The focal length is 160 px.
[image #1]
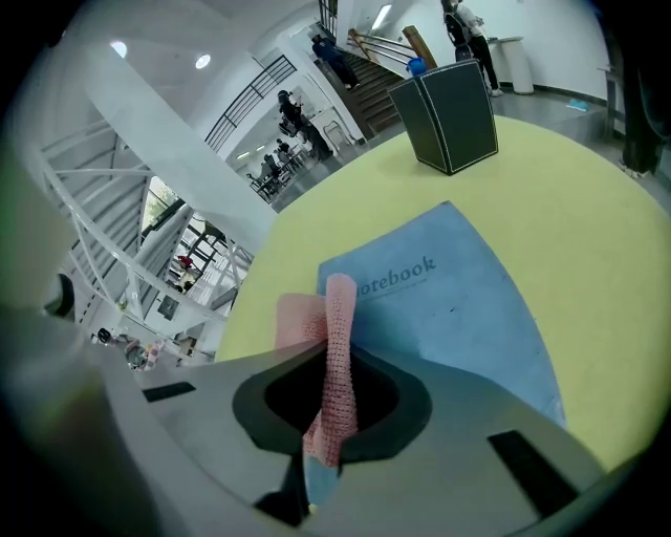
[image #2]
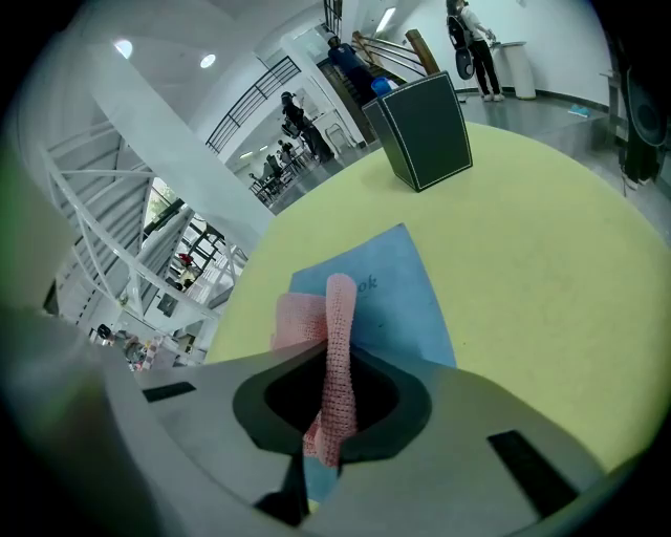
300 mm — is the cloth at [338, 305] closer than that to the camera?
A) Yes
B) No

A)

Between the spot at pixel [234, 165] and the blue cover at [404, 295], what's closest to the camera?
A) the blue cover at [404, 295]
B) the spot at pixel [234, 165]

A)

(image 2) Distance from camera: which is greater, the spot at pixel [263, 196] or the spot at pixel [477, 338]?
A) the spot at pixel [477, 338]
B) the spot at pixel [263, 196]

B)

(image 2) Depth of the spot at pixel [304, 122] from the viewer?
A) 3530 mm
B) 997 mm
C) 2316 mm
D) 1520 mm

C)

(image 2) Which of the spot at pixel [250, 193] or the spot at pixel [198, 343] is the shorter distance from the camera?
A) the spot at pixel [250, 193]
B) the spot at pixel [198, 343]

A)

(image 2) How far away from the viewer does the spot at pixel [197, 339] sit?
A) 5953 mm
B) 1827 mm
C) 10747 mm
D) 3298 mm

B)

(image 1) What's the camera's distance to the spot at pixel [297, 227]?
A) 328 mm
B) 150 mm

A)

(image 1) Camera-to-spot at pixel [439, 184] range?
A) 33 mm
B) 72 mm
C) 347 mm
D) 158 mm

D)

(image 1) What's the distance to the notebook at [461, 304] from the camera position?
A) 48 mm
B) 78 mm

B)

